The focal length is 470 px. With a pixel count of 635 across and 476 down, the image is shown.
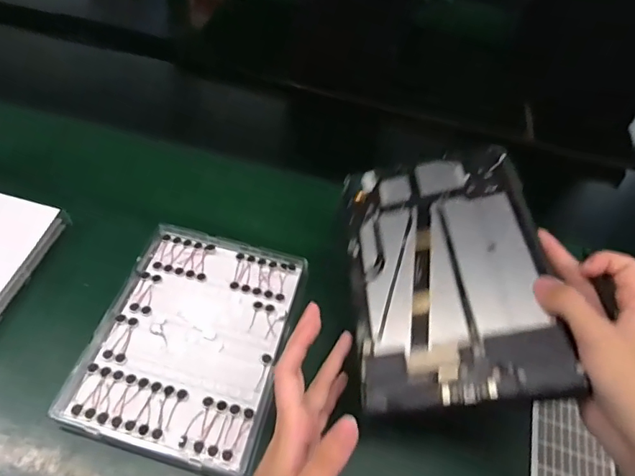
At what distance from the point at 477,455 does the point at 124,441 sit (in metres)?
0.302

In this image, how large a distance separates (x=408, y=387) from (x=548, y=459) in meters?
0.176

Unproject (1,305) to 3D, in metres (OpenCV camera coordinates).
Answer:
(-0.302, 0.064, 0.439)

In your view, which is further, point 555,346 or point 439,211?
point 439,211

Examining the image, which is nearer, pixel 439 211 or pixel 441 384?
pixel 441 384

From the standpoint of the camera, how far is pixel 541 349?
33.5 centimetres

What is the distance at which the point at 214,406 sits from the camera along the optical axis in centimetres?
40.0

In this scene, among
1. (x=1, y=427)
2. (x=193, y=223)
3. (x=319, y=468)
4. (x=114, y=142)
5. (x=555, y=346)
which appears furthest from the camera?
(x=193, y=223)

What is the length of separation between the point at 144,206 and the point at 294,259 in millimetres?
261

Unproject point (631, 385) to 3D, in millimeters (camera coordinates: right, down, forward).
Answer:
(192, 90, 303)

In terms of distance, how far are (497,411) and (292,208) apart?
0.392 meters

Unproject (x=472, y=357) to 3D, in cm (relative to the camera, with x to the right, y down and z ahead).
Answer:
(11.0, 8.5, 34.6)

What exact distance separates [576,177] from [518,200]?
0.366 metres

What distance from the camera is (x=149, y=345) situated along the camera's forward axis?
1.401ft

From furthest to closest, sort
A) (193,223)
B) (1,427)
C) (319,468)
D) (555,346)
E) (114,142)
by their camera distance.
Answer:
(193,223) > (114,142) > (1,427) > (555,346) > (319,468)

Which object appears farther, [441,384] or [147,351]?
[147,351]

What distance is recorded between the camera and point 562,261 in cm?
38.6

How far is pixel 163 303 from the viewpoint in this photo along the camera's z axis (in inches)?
17.88

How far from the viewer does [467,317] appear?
0.365m

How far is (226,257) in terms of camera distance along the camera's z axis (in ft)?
1.624

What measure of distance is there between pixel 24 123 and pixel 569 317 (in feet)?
2.505

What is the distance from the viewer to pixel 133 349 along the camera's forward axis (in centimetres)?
42.4

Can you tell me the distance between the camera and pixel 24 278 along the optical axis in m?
0.460
